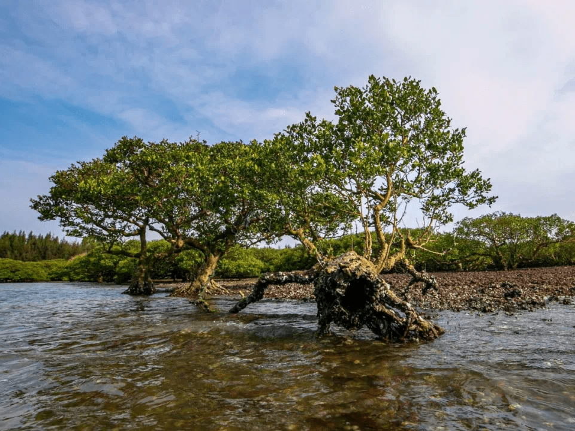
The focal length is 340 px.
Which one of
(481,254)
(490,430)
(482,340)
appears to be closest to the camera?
(490,430)

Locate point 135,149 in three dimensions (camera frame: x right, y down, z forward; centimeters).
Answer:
(-1598, -697, 3612)

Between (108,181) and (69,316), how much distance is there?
14.9 metres

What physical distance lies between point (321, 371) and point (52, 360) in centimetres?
790

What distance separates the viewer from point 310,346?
37.1ft

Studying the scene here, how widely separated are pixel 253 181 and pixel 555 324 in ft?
53.0

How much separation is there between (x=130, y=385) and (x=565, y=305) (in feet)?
63.8

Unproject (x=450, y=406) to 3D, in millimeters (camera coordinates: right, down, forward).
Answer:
(3026, 3544, 6228)

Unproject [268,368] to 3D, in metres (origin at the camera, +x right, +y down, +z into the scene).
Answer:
(-0.50, 4.05, 9.00)

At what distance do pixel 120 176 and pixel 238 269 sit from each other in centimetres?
2608

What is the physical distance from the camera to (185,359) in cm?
1000

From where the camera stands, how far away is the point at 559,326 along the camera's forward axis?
39.6 feet

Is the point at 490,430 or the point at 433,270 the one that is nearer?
the point at 490,430

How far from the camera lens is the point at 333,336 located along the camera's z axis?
12601mm

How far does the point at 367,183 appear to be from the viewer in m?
16.5

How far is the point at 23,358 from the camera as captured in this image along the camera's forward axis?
10.4 metres

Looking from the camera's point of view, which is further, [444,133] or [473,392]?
[444,133]

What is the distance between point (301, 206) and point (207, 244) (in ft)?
66.1

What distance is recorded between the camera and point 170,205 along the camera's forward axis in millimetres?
30756

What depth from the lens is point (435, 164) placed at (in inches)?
645

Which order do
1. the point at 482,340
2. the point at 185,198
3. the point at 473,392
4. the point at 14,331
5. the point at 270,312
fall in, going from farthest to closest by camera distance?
1. the point at 185,198
2. the point at 270,312
3. the point at 14,331
4. the point at 482,340
5. the point at 473,392

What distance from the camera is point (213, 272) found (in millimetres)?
32437

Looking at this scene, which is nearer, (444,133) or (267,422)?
(267,422)
